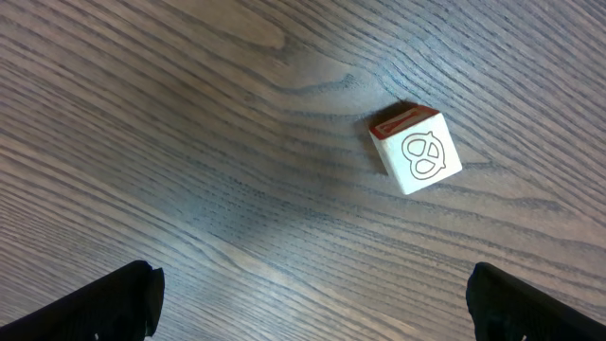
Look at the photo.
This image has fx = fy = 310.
The estimated depth of the loose cube seen at (416, 150) from the camera is 0.140 meters.
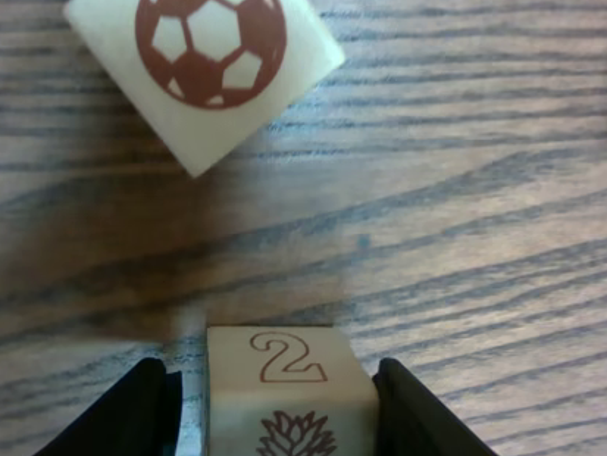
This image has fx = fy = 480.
The estimated depth of the white football cube seen at (206, 40) from the camera is 0.066 meters.
